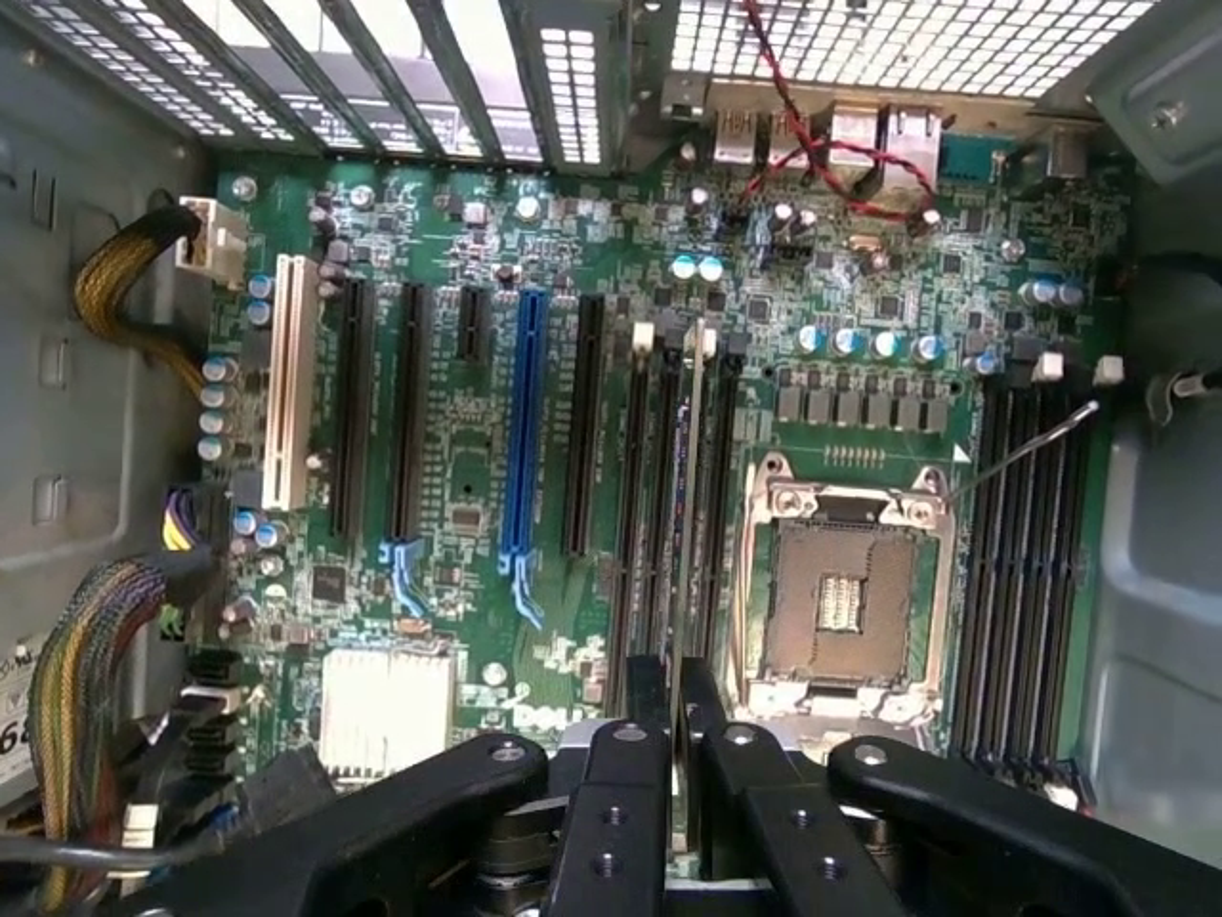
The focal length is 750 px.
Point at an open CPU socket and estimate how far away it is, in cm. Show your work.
Location: (841, 593)
Edges: (768, 604), (947, 617)
Size in the image = √((947 - 768)² + (617 - 604)²) = 179 px
Actual size ≈ 6.4 cm
Distance from the camera = focal length · actual size / size in the image = 750 · 6.4 / 179 = 26.8 cm
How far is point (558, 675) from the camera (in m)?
0.270
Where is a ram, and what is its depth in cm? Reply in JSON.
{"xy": [692, 488], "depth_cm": 25.8}
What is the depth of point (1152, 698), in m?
0.237
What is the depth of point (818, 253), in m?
0.263
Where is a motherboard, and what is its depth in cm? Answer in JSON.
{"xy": [457, 476], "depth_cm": 26.8}
